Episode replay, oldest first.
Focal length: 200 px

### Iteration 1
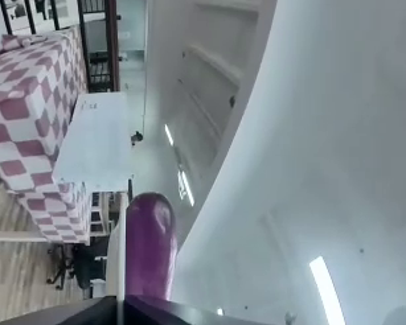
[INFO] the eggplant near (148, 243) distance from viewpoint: 0.4 feet
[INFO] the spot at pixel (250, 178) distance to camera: 9.4 feet
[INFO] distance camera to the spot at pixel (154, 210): 0.5 feet

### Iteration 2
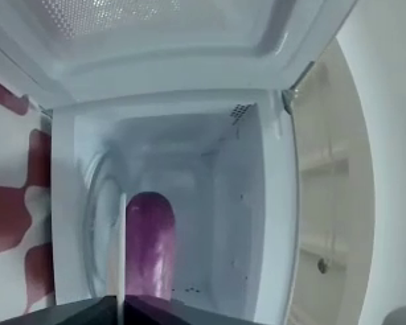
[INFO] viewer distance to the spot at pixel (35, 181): 0.5 feet

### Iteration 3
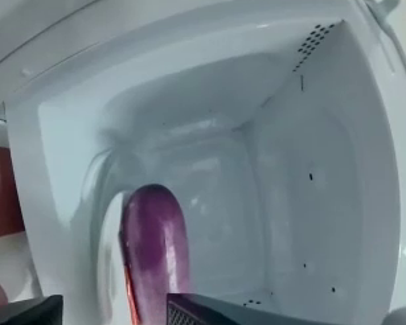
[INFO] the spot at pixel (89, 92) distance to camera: 0.3 feet
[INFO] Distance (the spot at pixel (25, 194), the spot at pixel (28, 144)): 0.1 feet
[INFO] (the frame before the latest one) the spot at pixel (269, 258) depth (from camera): 0.6 feet
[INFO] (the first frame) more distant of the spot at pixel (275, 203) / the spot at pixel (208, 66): the spot at pixel (208, 66)

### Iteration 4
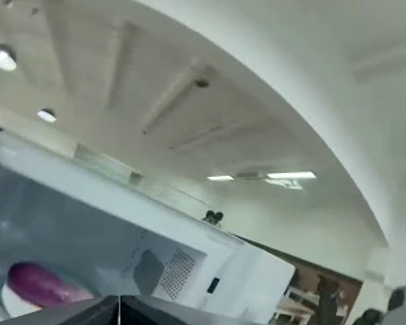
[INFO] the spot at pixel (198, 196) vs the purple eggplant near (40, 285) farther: the spot at pixel (198, 196)
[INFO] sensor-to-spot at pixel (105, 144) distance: 16.5 feet
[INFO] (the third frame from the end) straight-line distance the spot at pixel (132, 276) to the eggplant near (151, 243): 0.1 feet
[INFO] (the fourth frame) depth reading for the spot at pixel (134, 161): 17.7 feet
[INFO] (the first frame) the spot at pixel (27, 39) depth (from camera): 2.0 feet
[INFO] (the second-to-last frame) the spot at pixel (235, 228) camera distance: 1.1 feet
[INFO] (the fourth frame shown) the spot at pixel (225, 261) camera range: 0.8 feet
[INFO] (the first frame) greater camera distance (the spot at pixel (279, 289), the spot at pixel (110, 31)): the spot at pixel (279, 289)
